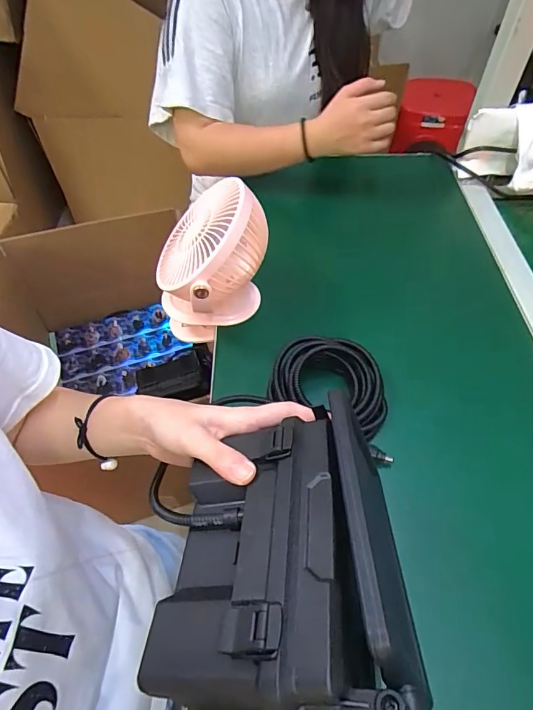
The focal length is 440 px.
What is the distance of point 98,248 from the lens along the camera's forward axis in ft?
4.10

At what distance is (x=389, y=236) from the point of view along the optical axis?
74.0cm

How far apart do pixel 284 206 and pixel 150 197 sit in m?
1.10

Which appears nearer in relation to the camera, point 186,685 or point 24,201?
point 186,685

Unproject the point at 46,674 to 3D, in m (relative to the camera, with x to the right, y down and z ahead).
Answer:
(-0.157, 0.228, 0.313)

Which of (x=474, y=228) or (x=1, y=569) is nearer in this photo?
(x=1, y=569)

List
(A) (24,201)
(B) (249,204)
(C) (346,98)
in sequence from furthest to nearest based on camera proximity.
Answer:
(A) (24,201) > (C) (346,98) > (B) (249,204)

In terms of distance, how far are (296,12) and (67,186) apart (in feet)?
4.20

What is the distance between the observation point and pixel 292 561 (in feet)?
0.80

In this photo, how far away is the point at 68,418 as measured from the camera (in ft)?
1.42

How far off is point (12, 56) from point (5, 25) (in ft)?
0.33

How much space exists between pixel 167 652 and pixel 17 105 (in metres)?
1.78

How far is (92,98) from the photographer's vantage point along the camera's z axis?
1.44 meters

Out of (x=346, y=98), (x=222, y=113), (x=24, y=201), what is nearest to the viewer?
(x=346, y=98)

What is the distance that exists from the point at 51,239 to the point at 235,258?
3.217 feet

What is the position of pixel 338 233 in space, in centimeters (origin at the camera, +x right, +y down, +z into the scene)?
(12.4, -21.0, 75.5)

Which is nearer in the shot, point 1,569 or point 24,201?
point 1,569

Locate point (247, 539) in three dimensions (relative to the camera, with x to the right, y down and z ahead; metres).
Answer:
(-0.011, 0.112, 0.266)

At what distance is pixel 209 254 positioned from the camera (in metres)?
0.46

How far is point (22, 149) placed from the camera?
5.061 ft

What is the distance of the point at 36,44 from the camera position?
1.34 meters

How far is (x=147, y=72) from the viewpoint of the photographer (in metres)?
1.34

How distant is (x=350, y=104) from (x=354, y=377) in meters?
0.41
